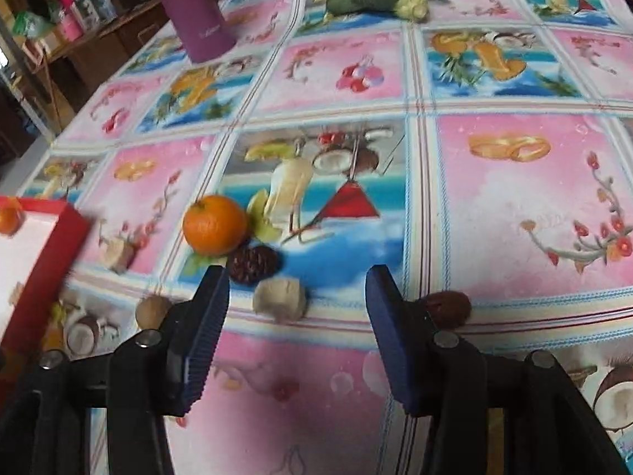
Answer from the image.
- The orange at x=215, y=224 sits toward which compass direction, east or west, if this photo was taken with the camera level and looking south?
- east
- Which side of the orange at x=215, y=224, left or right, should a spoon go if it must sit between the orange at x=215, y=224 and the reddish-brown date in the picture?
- right
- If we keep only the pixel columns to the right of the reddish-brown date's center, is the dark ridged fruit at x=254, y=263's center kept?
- no
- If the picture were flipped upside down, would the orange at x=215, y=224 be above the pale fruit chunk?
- no
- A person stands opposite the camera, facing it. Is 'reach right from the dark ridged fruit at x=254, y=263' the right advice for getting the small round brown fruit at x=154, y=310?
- yes
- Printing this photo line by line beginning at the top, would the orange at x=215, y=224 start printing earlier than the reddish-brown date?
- yes
